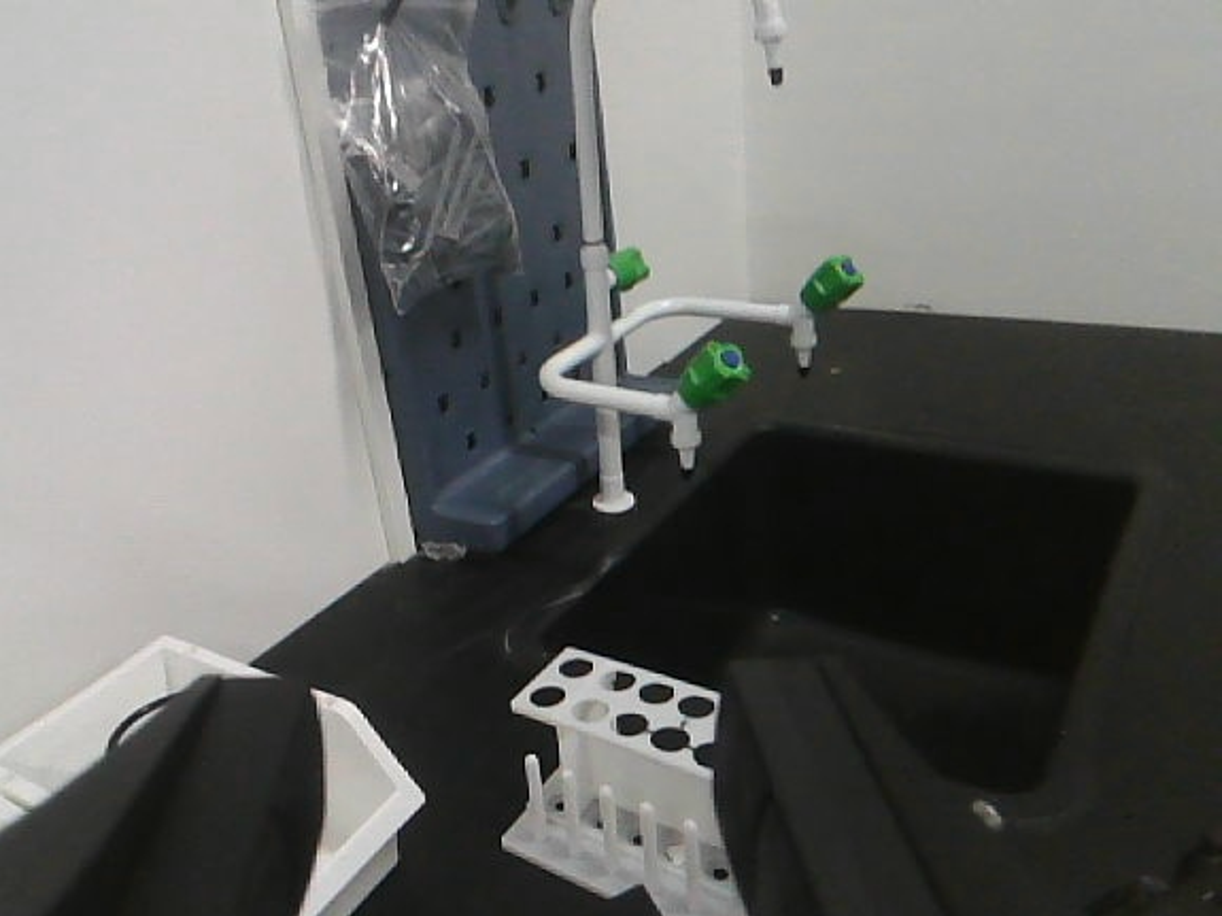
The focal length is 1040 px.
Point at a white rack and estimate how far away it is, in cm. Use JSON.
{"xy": [623, 770], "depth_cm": 64.6}
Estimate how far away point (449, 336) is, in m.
1.03
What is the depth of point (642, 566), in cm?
104.2
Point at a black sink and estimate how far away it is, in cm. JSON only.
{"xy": [923, 555], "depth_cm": 115.4}
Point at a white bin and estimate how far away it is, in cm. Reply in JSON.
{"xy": [362, 798], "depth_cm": 68.6}
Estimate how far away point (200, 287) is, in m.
0.82
